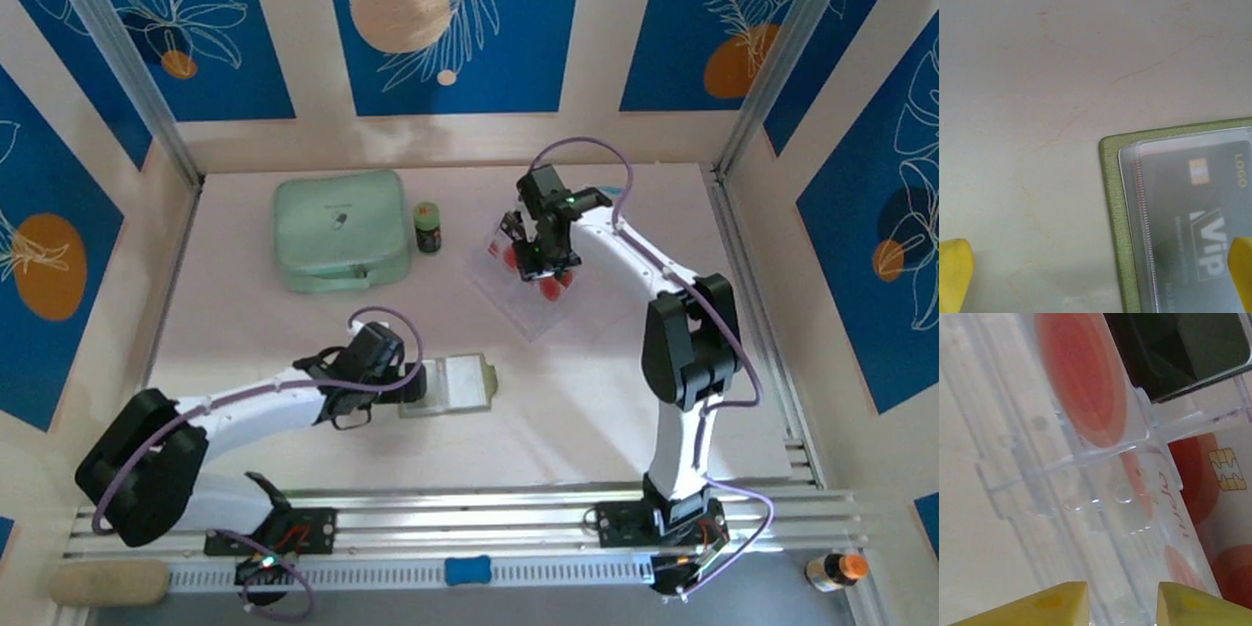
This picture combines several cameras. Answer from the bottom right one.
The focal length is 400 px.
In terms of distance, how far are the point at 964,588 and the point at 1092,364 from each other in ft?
0.505

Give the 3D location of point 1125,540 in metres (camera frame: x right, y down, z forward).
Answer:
(0.015, 0.034, 0.195)

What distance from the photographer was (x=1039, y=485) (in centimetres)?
19.7

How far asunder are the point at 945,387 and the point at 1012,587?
106mm

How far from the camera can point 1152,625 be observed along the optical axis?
0.201 metres

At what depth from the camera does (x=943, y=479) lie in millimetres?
204

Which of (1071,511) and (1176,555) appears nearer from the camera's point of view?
(1176,555)

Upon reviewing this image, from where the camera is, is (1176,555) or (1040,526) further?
(1040,526)

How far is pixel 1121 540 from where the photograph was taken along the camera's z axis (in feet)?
0.640

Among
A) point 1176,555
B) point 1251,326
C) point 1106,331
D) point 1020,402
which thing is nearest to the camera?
point 1251,326

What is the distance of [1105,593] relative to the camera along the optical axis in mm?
202

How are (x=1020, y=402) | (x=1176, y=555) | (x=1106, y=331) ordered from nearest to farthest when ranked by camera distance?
(x=1106, y=331) < (x=1176, y=555) < (x=1020, y=402)

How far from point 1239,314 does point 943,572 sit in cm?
19.5

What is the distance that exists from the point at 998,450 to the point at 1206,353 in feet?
0.451

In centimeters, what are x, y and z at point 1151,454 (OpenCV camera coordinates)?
(1.5, -0.4, 10.4)

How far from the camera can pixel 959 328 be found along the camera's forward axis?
190 mm

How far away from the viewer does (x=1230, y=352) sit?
75 mm

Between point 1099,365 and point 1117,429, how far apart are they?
0.018 metres

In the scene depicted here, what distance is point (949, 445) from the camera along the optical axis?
0.200 m

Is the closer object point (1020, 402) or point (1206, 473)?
point (1206, 473)

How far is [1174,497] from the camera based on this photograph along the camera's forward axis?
0.099 meters

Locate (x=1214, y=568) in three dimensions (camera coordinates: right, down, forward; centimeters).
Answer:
(3.6, 3.0, 11.9)
